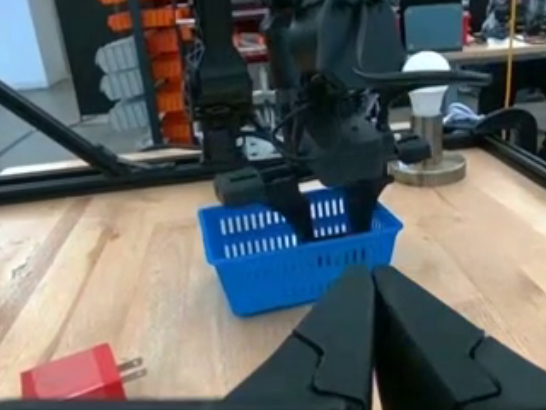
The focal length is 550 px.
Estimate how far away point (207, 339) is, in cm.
41.5
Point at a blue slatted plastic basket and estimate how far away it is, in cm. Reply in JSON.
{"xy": [275, 274], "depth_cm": 43.1}
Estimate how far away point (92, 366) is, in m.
0.349
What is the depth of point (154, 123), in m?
2.676
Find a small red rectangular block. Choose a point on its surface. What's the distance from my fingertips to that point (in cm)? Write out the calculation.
Where the fingertips would meet: at (370, 284), depth ≈ 10.9 cm
Small red rectangular block: at (79, 376), depth ≈ 33.9 cm
Ahead = object depth − fingertip depth = 33.9 − 10.9 = 23.0 cm
Right of the fingertips ≈ -15.9 cm
Down from the fingertips ≈ 9.7 cm
Straight-line distance = √(ahead² + right² + down²) = √(23.0² + (-15.9)² + 9.7²) = 29.6 cm
